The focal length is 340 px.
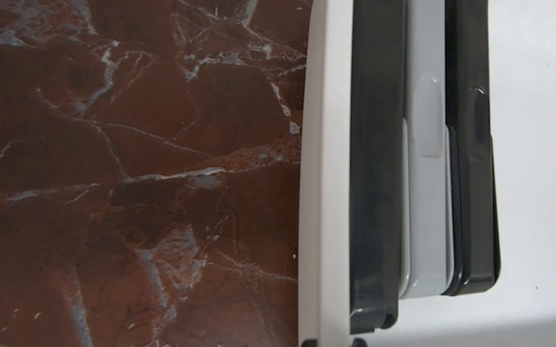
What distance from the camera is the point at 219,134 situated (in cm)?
17.0

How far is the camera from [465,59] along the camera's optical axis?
5.52 inches

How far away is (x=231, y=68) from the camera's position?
174 millimetres

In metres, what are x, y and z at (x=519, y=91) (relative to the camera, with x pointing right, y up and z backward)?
(0.149, 0.048, -0.185)

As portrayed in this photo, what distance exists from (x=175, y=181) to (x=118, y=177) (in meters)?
0.02

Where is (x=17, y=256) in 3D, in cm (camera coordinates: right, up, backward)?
(-10.1, -3.1, -15.3)

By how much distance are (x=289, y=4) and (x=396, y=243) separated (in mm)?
130

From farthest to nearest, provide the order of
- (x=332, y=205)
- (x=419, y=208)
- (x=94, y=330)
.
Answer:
1. (x=94, y=330)
2. (x=419, y=208)
3. (x=332, y=205)

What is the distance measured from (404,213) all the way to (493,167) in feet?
0.17

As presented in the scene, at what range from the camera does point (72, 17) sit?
163 millimetres

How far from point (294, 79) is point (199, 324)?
0.12 meters

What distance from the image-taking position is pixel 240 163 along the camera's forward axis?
0.17 m

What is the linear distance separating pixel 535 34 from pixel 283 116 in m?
0.16

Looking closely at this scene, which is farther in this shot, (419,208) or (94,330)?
(94,330)

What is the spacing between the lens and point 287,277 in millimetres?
170

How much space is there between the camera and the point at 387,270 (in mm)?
127

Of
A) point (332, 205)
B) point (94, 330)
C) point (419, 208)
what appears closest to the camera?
point (332, 205)

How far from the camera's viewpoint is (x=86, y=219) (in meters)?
0.16

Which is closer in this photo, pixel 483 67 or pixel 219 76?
pixel 483 67

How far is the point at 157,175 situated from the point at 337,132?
0.10 meters

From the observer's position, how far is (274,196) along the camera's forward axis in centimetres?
17.2

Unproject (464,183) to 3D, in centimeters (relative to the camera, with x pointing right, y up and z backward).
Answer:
(8.4, -0.4, -13.8)
